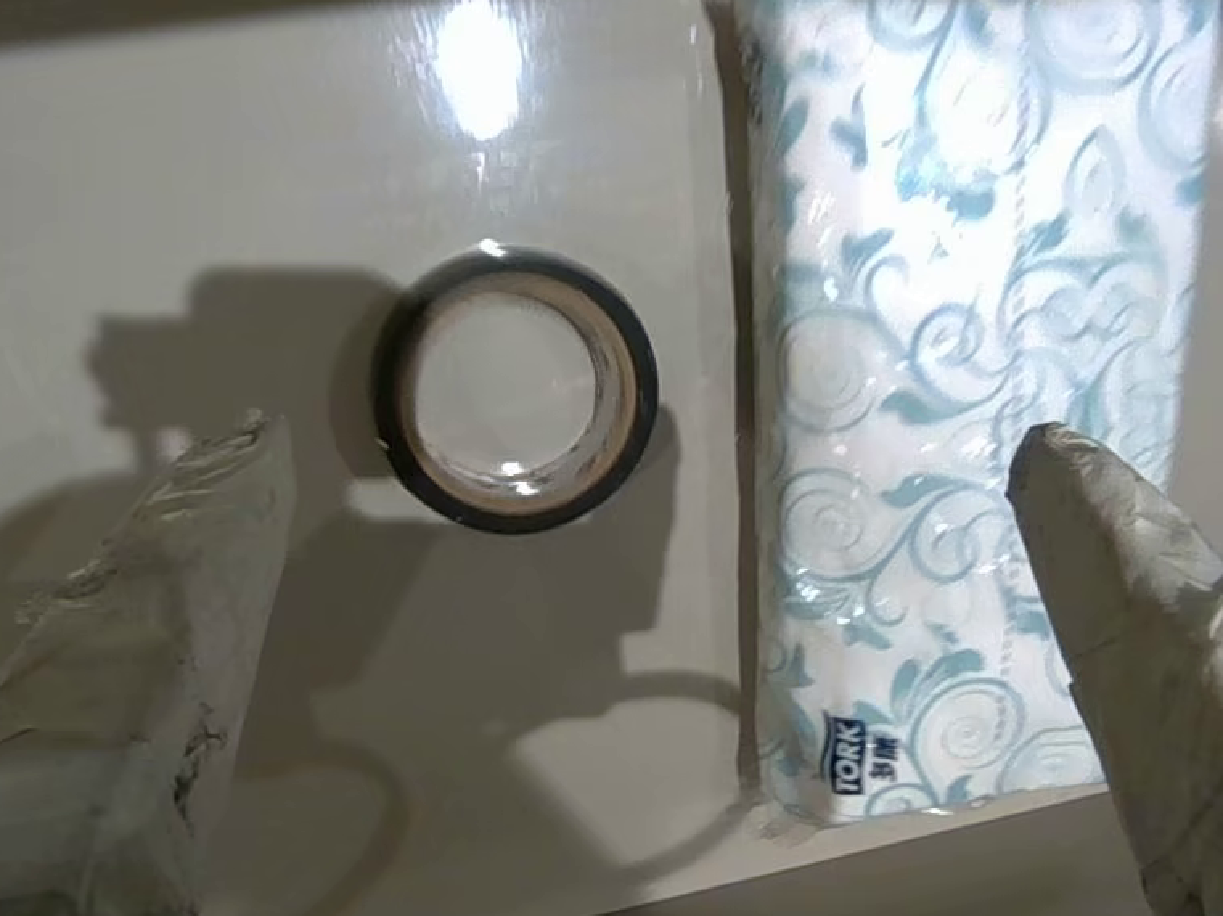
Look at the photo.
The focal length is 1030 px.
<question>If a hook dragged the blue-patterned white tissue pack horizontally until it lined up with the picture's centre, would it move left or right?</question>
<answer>Left.</answer>
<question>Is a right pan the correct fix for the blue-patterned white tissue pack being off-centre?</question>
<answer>Yes.</answer>
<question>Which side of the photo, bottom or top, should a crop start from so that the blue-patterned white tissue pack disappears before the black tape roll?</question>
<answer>Top.</answer>
